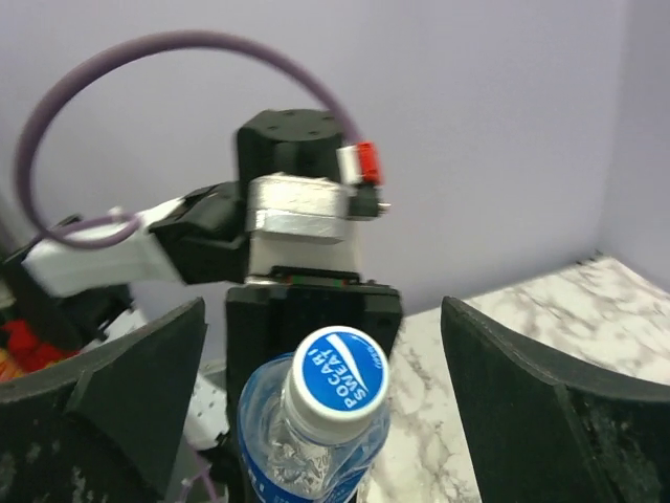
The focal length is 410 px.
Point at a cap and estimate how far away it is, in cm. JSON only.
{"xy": [336, 387], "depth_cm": 11.6}
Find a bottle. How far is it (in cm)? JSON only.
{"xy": [312, 416], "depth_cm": 11.5}
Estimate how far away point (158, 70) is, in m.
0.572
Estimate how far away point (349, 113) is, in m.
0.651
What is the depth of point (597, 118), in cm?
75.0
